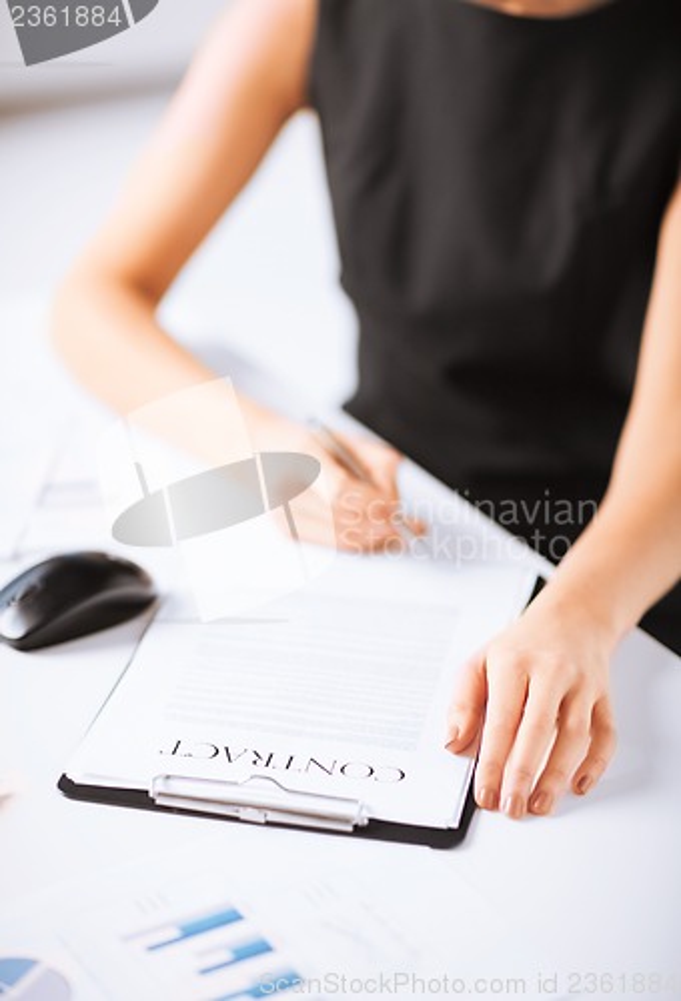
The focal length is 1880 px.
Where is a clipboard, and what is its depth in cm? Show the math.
Pixel: (275, 801)
Edges: (63, 793), (475, 809)
Span in pixels = √((475 − 63)² + (809 − 793)²) = 412 px
Physical span ≈ 22.6 cm
Distance from the camera = focal length × physical span / span in pixels = 1880 × 22.6 / 412 = 103.1 cm
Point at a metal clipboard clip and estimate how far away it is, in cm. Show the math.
Pixel: (259, 801)
Edges: (151, 787), (367, 817)
Span in pixels = √((367 − 151)² + (817 − 787)²) = 218 px
Physical span ≈ 11.9 cm
Distance from the camera = focal length × physical span / span in pixels = 1880 × 11.9 / 218 = 102.6 cm
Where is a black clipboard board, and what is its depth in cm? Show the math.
Pixel: (365, 833)
Edges: (69, 797), (473, 805)
Span in pixels = √((473 − 69)² + (805 − 797)²) = 404 px
Physical span ≈ 22.0 cm
Distance from the camera = focal length × physical span / span in pixels = 1880 × 22.0 / 404 = 102.4 cm
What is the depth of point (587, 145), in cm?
145.2
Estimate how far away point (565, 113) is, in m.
1.454
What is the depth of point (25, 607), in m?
1.162
